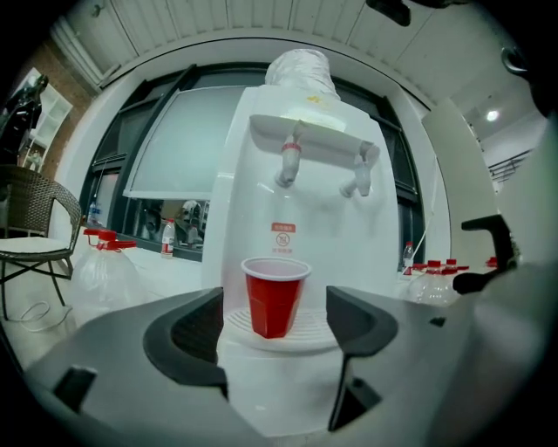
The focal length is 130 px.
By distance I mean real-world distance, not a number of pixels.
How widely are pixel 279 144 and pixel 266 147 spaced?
2.3cm

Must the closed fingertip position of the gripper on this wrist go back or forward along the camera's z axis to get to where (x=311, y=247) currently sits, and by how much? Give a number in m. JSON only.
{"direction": "forward", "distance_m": 0.079}

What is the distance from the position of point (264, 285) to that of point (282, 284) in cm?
1.6

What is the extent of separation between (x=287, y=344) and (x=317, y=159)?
266 mm

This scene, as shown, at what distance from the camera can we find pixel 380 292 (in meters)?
0.17

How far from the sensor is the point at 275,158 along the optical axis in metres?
0.20

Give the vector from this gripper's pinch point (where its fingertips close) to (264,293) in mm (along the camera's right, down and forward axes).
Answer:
(-19, 9, -3)

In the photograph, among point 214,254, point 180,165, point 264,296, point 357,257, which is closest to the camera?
point 264,296

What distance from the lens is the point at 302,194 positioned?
199mm

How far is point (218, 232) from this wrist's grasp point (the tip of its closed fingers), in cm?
9.6

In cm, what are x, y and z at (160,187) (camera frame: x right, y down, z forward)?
(-87.2, -26.6, 77.6)

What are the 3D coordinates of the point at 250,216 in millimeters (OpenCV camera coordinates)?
(-38, -9, 184)

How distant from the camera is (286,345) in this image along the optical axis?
108 millimetres

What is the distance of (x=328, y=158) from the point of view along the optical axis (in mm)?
214

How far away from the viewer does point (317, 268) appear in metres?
0.18

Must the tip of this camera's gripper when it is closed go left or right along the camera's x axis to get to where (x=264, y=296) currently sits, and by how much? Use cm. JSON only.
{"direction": "left", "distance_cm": 1.9}

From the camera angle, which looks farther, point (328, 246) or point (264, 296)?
point (328, 246)

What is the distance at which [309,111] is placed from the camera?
18.1cm

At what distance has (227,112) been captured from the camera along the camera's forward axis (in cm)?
89.2

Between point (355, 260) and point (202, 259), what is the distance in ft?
0.73

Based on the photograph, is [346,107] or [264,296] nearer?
[264,296]

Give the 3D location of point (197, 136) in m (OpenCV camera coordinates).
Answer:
(-0.637, -0.687, 0.843)

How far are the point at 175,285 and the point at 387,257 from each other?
23.63 inches

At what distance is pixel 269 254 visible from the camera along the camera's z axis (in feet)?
0.59

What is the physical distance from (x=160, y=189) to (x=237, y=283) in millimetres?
1067

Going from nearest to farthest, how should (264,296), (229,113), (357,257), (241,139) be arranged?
(264,296), (241,139), (357,257), (229,113)

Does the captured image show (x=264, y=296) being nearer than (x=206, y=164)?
Yes
